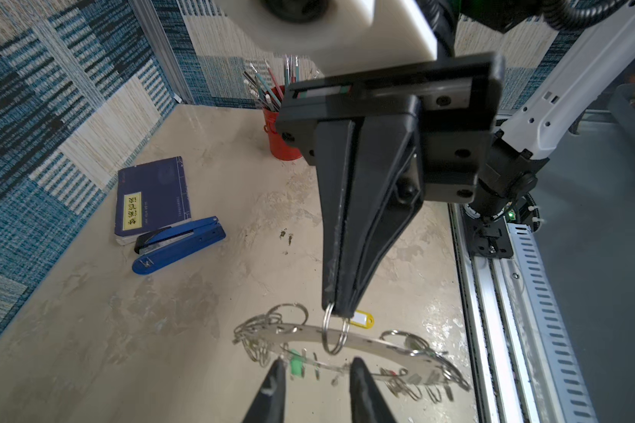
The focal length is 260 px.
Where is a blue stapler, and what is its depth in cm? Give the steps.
Pixel: (166, 244)
Edges: (167, 227), (181, 257)
Span in the image = sqrt((181 - 167)^2 + (257 - 227)^2) = 33 px
Physical span: about 5.9 cm
Depth = focal length * physical span / span in the image = 260 * 5.9 / 33 = 46.5 cm
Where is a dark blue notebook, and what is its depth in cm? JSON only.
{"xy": [151, 185], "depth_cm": 54.6}
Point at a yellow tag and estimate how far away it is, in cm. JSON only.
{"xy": [133, 199], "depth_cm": 52.2}
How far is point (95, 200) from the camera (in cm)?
55.9
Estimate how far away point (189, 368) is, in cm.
36.7
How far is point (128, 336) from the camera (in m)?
0.39
